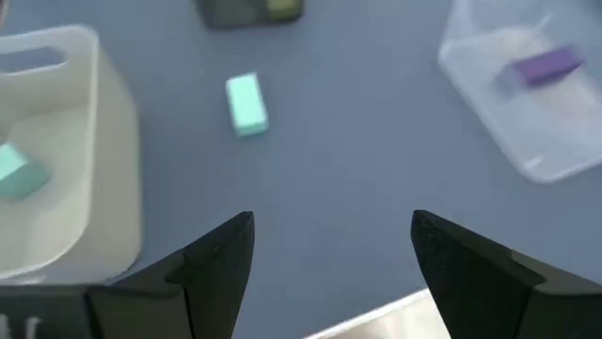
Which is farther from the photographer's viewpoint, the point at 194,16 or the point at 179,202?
the point at 194,16

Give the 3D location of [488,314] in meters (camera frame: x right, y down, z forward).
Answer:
(0.042, 0.032, 0.068)

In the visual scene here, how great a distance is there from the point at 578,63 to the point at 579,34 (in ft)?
0.25

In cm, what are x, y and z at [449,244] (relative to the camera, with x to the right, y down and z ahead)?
(4.0, 2.0, 8.2)

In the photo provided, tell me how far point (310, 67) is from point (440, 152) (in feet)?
0.52

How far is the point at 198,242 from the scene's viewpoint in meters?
0.08

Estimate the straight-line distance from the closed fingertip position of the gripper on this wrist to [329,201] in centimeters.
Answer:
15.4

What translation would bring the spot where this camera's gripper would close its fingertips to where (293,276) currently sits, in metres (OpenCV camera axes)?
(-0.017, 0.063, 0.127)

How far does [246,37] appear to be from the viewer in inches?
13.86

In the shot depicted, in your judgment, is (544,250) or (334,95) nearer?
(544,250)

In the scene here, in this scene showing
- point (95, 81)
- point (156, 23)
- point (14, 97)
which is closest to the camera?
point (95, 81)

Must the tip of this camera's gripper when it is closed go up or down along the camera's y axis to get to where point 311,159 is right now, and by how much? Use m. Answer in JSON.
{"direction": "up", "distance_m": 0.029}

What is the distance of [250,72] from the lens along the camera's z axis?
328mm

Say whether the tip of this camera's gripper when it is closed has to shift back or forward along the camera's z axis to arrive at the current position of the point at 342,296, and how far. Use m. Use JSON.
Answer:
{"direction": "forward", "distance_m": 0.119}

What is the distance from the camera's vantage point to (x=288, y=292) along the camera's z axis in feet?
0.76

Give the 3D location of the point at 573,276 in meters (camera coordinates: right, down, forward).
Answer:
(0.055, 0.022, 0.062)

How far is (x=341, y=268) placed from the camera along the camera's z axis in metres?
0.24

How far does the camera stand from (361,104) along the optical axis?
0.31 m

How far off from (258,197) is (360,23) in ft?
0.80

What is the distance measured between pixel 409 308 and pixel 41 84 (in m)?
0.36

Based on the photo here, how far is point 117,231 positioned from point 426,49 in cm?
34.5

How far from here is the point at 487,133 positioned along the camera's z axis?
288 millimetres

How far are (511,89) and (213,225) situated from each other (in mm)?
268

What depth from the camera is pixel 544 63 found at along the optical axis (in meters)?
0.30

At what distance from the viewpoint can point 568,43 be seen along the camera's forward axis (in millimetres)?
322

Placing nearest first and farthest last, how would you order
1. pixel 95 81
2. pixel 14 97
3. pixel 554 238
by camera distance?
pixel 95 81 < pixel 554 238 < pixel 14 97

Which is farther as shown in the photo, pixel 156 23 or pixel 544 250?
pixel 156 23
